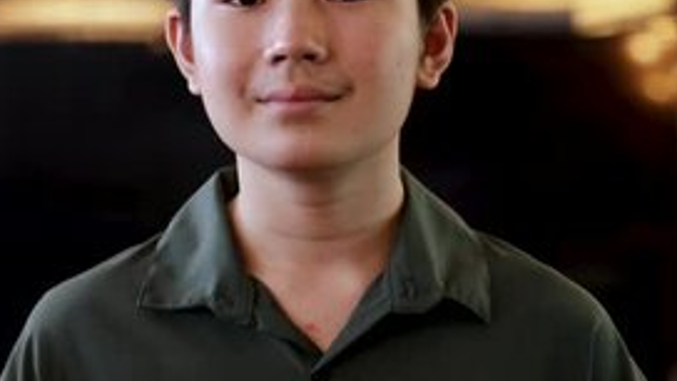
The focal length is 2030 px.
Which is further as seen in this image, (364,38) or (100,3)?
(100,3)

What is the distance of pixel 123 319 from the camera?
1.15 metres

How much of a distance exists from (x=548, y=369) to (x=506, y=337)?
30mm

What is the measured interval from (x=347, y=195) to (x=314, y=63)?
95 millimetres

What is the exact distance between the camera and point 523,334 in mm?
1160

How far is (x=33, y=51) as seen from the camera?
7327mm

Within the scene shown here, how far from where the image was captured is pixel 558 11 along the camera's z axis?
726cm

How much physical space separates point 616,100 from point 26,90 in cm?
213

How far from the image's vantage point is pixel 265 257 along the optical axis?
1177 millimetres

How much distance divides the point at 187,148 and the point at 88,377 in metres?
6.13

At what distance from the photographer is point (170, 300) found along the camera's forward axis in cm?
115

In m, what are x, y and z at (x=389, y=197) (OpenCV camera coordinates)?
(0.03, 0.00, 1.19)

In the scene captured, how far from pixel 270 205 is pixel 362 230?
6 centimetres

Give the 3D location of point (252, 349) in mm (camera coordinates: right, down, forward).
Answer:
(-48, 89, 1135)

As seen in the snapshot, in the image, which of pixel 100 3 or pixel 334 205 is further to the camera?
pixel 100 3

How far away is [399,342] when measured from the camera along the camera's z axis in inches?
45.0

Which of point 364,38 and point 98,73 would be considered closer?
point 364,38

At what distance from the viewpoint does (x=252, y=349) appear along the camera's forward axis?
1135 mm

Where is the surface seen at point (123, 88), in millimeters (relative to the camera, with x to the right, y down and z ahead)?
(-772, -366, 7257)

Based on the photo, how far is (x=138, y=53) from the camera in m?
7.25

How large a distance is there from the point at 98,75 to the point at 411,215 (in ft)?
20.3
